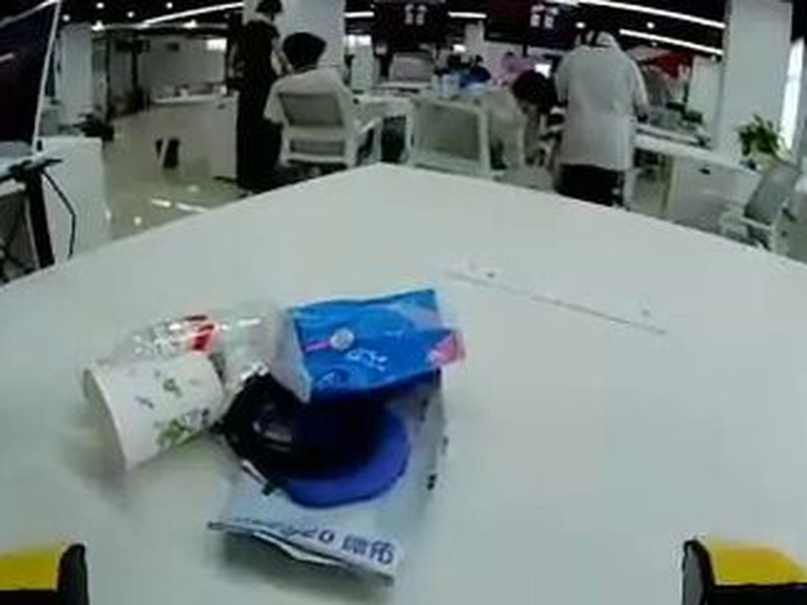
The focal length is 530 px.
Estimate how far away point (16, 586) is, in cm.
6.9
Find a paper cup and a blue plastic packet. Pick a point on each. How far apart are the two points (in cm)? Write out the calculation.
Paper cup: pixel (153, 407), depth ~ 29.4 cm
Blue plastic packet: pixel (347, 347), depth ~ 35.6 cm
Gap across the image ~ 11.9 cm
Depth gap = 35.6 - 29.4 = 6.2 cm
Total distance = sqrt(gap across the image**2 + depth gap**2) = sqrt(11.9**2 + 6.2**2) = 13.4 cm
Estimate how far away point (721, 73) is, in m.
4.301
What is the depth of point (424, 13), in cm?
335.5
